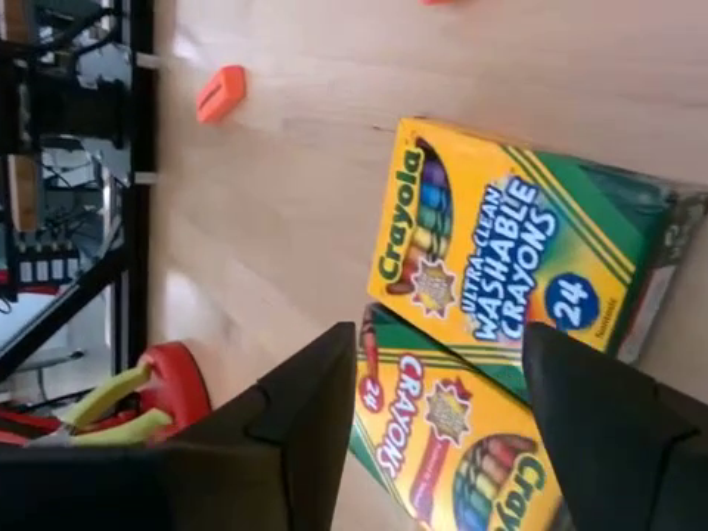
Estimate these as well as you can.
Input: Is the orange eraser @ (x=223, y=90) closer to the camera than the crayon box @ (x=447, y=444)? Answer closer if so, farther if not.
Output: farther
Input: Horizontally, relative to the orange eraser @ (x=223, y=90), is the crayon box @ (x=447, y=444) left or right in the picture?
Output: right
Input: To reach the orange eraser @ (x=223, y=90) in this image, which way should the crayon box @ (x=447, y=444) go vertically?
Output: up
